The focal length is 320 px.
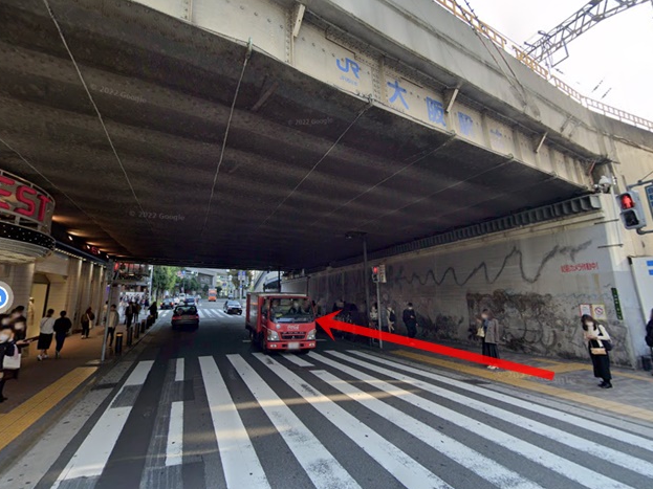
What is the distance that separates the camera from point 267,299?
1453 cm

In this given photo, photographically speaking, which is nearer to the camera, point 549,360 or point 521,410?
point 521,410

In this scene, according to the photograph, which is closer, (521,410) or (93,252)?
(521,410)

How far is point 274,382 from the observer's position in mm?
8975

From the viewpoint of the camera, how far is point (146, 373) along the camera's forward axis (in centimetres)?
1066

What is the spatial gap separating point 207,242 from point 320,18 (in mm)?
17945

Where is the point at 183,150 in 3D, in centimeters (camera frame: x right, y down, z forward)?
(-367, -248, 871)

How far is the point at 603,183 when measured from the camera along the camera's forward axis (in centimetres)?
1078

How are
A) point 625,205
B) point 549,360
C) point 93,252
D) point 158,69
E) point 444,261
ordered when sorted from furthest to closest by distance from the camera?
1. point 93,252
2. point 444,261
3. point 549,360
4. point 625,205
5. point 158,69

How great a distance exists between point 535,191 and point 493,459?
33.2 feet

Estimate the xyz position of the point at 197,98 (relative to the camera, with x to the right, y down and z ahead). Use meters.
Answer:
(-2.56, -2.96, 6.71)

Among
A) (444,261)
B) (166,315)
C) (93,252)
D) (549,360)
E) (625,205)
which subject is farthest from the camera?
(166,315)

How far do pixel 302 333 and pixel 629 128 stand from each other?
16.0m

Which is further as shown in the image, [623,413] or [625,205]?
[625,205]

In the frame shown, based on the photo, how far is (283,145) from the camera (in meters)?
8.43

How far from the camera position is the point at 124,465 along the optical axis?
15.4 ft

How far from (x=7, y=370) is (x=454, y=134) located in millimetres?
12540

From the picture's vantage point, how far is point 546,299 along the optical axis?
12.1m

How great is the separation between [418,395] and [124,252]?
26.2 metres

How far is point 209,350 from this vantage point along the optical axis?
15.0 m

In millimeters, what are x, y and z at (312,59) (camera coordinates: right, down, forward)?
(-221, -3607, 6226)

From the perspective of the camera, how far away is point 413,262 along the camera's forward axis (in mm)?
20414

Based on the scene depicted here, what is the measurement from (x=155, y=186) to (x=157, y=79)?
585 centimetres
